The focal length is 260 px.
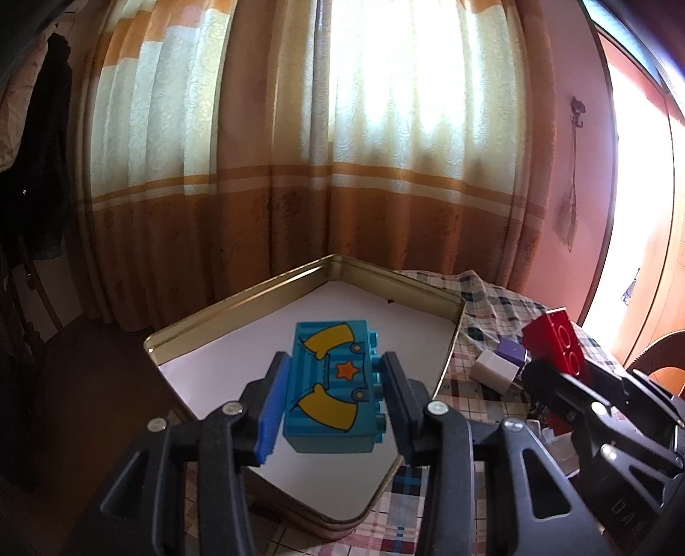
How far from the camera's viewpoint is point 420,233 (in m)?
0.681

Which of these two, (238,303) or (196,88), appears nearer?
(238,303)

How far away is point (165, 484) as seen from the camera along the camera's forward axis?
0.146 ft

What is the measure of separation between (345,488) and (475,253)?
0.722 meters

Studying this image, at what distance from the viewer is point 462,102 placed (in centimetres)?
49.0

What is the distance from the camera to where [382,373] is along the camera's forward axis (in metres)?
0.109

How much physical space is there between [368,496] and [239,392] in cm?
12.8

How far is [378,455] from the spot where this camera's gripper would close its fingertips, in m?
0.090

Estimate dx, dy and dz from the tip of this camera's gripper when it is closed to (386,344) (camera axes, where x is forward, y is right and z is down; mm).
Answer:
(141, 55, 20)

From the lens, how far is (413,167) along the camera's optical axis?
0.609m

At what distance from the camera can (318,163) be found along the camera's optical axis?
626mm

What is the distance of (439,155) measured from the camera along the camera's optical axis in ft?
1.947

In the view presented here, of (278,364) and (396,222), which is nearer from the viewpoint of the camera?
(278,364)

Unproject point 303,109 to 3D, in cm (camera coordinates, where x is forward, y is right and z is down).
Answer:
(59.0, -8.7, -50.5)

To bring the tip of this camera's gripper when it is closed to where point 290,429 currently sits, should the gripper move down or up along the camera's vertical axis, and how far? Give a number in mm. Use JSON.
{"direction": "down", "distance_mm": 20}

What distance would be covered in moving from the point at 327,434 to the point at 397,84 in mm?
756

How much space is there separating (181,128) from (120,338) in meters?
1.109

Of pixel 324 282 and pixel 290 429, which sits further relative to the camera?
pixel 324 282

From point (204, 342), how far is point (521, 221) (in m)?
0.744

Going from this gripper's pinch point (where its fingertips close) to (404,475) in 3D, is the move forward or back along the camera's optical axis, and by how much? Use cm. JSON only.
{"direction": "forward", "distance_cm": 1.9}

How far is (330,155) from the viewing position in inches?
24.55

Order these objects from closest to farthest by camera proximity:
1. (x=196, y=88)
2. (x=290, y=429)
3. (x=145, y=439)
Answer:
1. (x=145, y=439)
2. (x=290, y=429)
3. (x=196, y=88)

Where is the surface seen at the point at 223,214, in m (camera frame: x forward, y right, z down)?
(0.626, -0.295, -0.206)

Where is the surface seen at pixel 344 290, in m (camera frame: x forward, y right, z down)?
(0.368, 0.014, -0.004)

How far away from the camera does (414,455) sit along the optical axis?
6.6 cm

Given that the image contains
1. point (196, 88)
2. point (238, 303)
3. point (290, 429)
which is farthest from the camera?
point (196, 88)

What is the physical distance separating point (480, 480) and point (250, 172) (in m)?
0.748
